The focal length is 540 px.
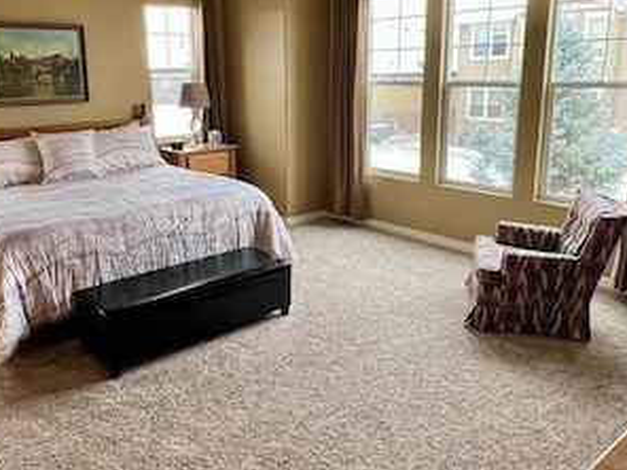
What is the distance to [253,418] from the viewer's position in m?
2.49

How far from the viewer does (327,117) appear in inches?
211

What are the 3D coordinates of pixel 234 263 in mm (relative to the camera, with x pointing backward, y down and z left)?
(-3264, 151, 494)

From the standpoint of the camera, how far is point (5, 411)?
248 cm

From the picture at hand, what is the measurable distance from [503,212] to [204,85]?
114 inches

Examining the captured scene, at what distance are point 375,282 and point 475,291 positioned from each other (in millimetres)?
847

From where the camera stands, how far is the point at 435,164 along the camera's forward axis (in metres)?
4.74

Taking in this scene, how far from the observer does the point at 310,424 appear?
2.47 meters

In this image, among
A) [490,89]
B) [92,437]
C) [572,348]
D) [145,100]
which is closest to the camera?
[92,437]

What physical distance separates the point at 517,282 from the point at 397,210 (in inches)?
81.2

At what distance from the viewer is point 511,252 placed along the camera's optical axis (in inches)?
124

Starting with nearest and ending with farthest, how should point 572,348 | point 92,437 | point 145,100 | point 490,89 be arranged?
point 92,437 → point 572,348 → point 490,89 → point 145,100

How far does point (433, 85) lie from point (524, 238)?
1.66m

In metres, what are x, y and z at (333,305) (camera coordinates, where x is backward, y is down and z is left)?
(-3.60, 0.43, -0.11)

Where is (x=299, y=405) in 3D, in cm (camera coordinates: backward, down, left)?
(-259, 76, 8)

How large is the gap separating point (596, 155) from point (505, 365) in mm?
1817

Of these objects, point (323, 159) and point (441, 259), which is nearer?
point (441, 259)

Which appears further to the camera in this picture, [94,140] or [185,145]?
[185,145]

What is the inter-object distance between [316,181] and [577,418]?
11.4 feet

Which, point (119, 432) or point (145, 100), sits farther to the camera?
point (145, 100)

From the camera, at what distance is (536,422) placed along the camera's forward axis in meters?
2.53

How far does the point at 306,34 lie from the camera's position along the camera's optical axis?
16.2 ft

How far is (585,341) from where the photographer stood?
3221 mm
